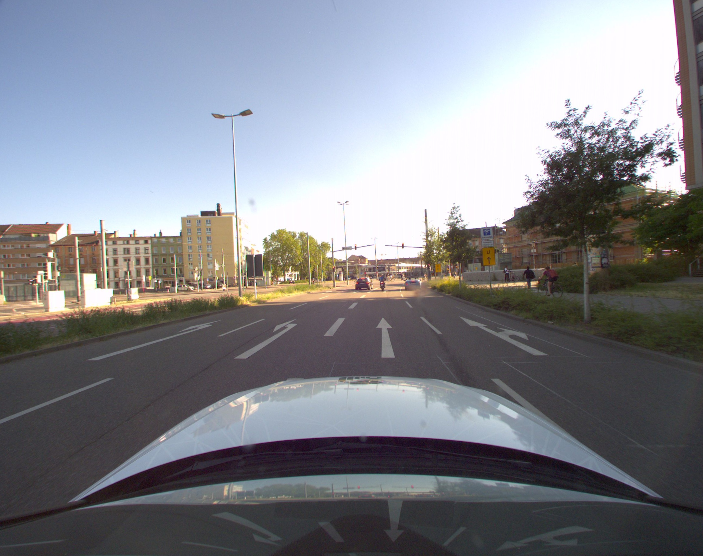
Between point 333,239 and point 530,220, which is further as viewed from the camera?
point 333,239

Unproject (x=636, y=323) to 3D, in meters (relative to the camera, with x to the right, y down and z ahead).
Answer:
(5.48, 0.90, 5.15)

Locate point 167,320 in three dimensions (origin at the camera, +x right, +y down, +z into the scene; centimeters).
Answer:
(-733, 167, 1018)

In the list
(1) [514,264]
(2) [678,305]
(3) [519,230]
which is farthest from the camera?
(1) [514,264]

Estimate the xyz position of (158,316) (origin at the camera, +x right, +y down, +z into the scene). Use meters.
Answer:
(-8.07, 1.61, 10.72)

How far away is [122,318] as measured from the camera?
889cm

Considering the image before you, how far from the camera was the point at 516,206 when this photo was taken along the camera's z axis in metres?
8.25

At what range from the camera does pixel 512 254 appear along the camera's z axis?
172ft

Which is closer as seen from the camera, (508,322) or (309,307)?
(508,322)

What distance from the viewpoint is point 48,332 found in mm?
6482

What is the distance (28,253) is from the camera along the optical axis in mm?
77760

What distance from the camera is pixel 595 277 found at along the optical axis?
13.6 metres

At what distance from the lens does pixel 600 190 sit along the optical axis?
610 centimetres

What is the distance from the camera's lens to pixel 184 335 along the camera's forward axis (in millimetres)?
7582

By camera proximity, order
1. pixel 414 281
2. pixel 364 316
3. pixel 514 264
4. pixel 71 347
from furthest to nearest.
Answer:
pixel 514 264 > pixel 414 281 > pixel 364 316 > pixel 71 347

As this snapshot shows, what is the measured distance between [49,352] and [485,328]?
10.6 m

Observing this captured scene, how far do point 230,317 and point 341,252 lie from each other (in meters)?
28.3

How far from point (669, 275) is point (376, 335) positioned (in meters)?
24.8

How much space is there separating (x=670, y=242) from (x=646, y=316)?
82.8ft

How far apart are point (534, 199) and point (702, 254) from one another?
27.1m

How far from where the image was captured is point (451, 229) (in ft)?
60.4

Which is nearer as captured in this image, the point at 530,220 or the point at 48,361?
the point at 48,361

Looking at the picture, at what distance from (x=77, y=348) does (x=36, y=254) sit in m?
114
